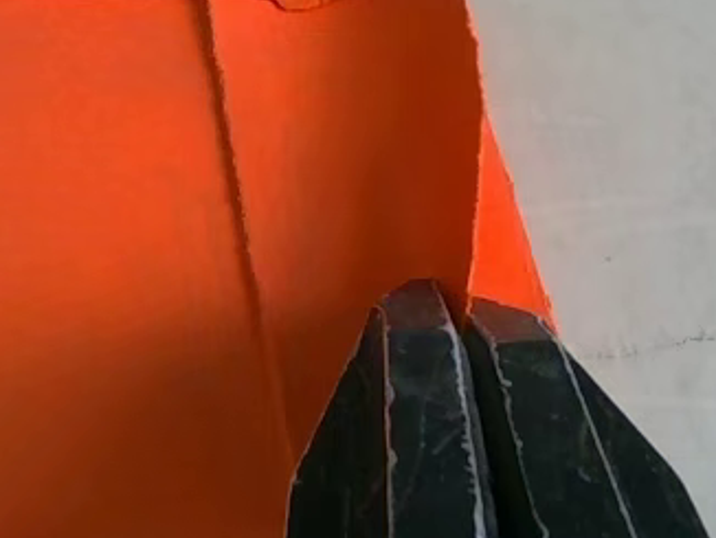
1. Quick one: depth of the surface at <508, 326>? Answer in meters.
0.089 m.
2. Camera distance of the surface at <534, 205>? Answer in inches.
4.8 in.
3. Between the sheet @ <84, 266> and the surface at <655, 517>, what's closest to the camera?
The surface at <655, 517>.
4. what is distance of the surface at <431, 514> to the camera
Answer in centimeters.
6.1 cm.
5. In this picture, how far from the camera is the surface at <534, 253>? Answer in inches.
4.7 in.
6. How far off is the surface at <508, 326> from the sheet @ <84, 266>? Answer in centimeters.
5.2 cm.
